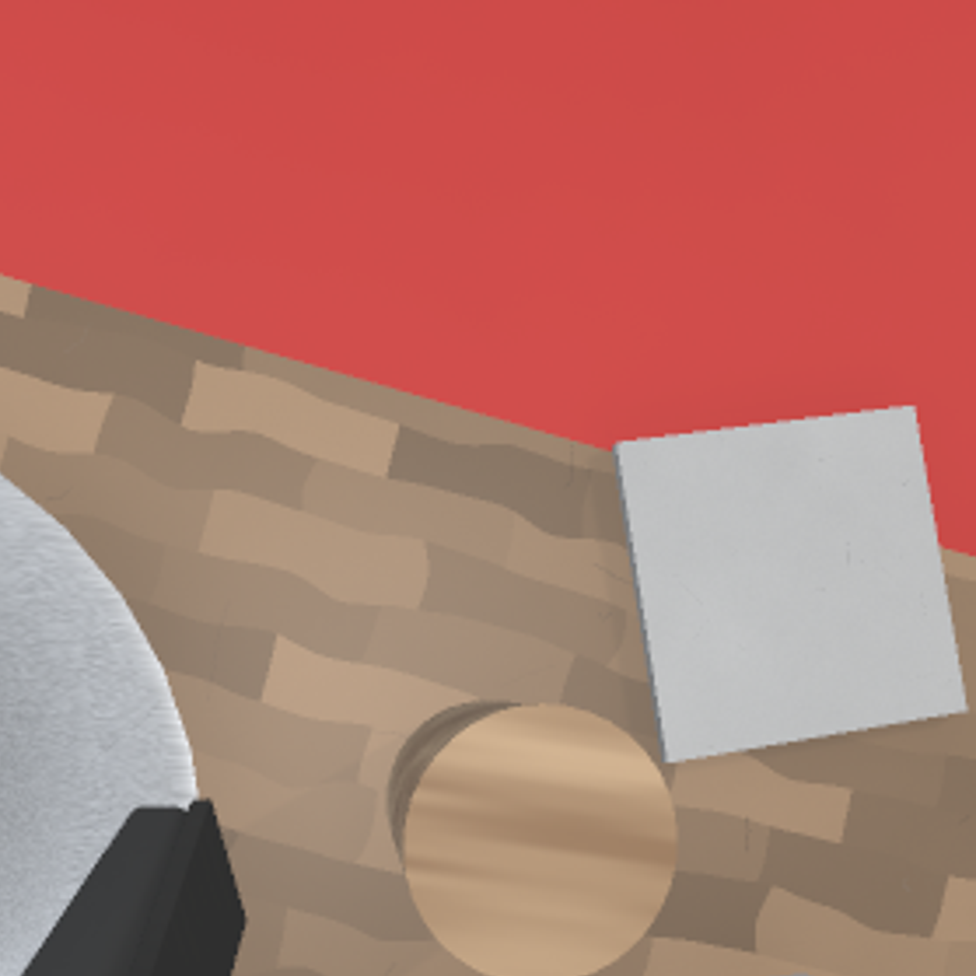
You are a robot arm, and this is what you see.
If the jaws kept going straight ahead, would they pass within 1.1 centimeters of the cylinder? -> No
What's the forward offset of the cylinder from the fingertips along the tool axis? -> Looks like 2.3 centimeters.
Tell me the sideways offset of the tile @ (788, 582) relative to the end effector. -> Maybe 3.1 centimeters right.
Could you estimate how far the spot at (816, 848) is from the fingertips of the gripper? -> That's about 11.8 centimeters.
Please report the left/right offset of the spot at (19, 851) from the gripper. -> For the spot at (19, 851): 9.5 centimeters left.
